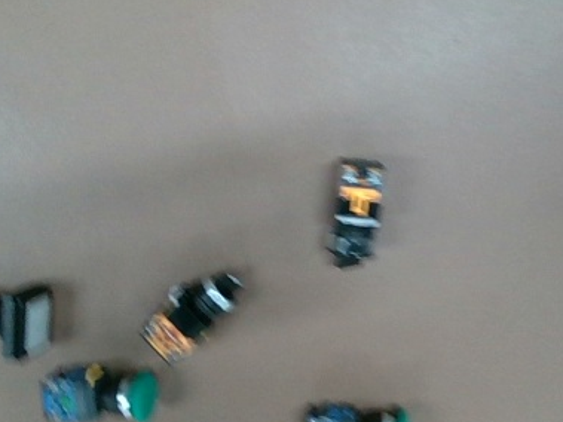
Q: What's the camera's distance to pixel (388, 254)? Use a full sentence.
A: The range from the camera to pixel (388, 254) is 42.3 centimetres.
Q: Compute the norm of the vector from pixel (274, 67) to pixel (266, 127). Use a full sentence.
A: A straight line from pixel (274, 67) to pixel (266, 127) would be 4.1 centimetres long.
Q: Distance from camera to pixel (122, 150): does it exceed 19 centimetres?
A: Yes.
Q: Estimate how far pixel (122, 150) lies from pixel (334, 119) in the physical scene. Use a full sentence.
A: The segment joining pixel (334, 119) and pixel (122, 150) has a length of 15.3 centimetres.
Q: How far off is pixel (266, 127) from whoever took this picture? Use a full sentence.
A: The distance between the lens and pixel (266, 127) is 41.2 centimetres.
